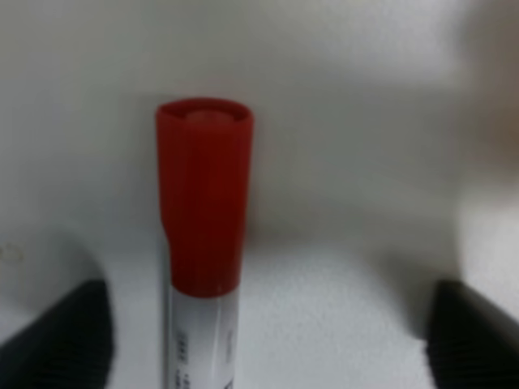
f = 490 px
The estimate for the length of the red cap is 1.5 inches.
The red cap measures 0.6 inches across.
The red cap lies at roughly 3.2 inches from the camera.
